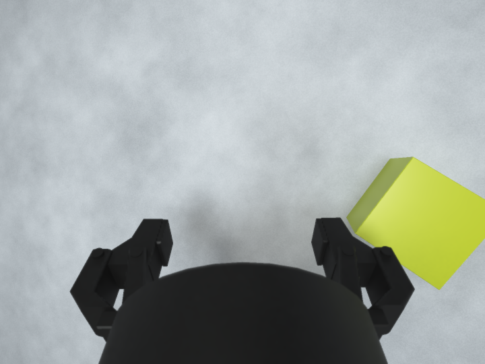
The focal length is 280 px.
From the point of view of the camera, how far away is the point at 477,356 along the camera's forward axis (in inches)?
6.98

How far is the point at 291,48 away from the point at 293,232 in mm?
127

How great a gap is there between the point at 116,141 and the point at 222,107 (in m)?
0.10

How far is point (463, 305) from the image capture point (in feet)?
0.58

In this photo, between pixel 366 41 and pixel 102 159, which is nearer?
pixel 366 41

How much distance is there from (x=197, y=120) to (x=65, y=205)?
0.478ft

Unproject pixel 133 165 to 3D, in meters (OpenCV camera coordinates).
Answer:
(-0.089, -0.013, 0.232)

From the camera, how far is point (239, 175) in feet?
0.69

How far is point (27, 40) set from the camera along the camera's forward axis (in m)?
0.25

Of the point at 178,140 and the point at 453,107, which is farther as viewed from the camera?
the point at 178,140

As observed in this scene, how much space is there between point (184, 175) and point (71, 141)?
111mm

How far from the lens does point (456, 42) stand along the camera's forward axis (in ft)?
0.56

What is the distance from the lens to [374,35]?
182 mm

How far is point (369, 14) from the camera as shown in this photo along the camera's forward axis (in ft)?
0.60

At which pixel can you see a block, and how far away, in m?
(420, 218), 0.139 m

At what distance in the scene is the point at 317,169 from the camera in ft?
0.64

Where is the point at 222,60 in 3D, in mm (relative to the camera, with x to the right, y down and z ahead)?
(-15, -88, 208)

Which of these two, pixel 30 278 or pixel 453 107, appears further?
pixel 30 278
